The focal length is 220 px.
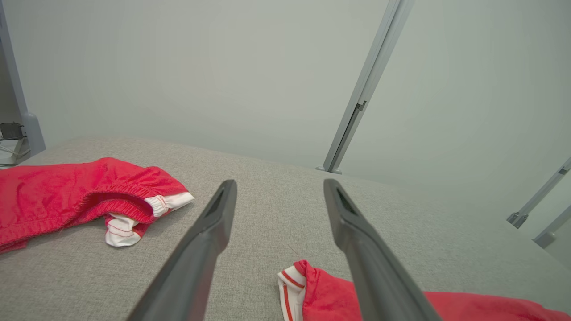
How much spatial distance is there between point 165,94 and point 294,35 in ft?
1.335

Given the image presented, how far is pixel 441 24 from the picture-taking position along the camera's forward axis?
0.607 metres

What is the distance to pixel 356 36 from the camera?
605mm

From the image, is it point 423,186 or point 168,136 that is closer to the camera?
point 168,136

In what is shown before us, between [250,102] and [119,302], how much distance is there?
1.936ft

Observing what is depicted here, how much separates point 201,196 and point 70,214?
140mm

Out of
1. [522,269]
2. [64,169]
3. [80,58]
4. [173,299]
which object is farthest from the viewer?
[80,58]

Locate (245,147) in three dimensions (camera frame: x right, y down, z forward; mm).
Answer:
(-136, -80, 748)

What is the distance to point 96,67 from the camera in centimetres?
57.6

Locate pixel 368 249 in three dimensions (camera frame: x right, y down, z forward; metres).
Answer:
(0.026, 0.024, 0.068)

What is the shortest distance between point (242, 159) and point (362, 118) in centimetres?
47.8

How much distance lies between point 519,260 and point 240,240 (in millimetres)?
531

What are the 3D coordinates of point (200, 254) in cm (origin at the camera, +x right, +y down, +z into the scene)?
(-2.7, 2.7, 7.0)

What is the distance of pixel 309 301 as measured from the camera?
0.625 feet

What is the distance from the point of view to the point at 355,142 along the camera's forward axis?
789mm

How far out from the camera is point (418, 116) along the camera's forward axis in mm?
751

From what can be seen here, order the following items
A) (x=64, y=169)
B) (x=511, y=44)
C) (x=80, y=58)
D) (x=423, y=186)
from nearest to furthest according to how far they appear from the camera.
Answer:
(x=64, y=169) → (x=80, y=58) → (x=511, y=44) → (x=423, y=186)

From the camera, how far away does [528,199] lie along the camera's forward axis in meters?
1.014

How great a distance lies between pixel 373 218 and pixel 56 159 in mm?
519

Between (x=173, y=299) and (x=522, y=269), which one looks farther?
(x=522, y=269)

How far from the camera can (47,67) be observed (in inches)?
22.07

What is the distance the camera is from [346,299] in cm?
20.1

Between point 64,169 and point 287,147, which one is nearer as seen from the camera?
point 64,169
